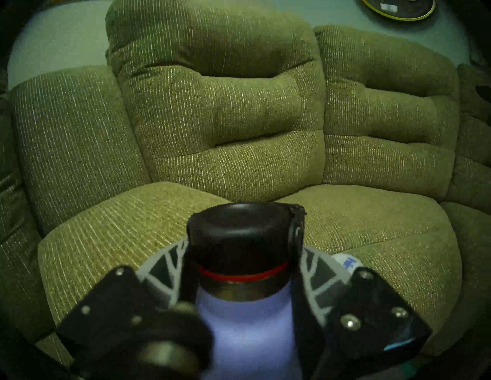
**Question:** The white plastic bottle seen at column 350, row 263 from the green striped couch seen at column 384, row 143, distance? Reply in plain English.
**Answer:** Just about 74.1 cm.

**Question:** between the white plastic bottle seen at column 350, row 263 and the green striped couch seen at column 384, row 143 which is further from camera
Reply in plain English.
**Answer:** The green striped couch, it's more distant.

